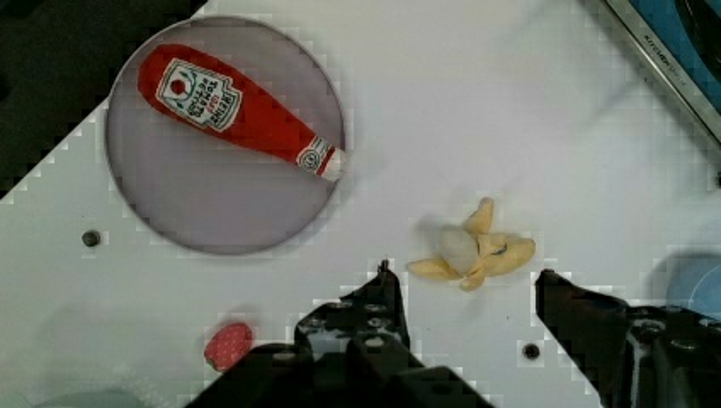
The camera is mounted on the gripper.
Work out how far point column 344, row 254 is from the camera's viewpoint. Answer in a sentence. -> Its depth is about 0.585 m.
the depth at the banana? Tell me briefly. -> Approximately 0.567 m.
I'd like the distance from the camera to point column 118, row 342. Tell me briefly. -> 0.584 m from the camera.
